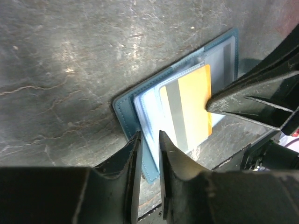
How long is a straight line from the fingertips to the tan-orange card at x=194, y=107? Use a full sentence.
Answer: The gap between the jaw tips and the tan-orange card at x=194, y=107 is about 5.6 cm.
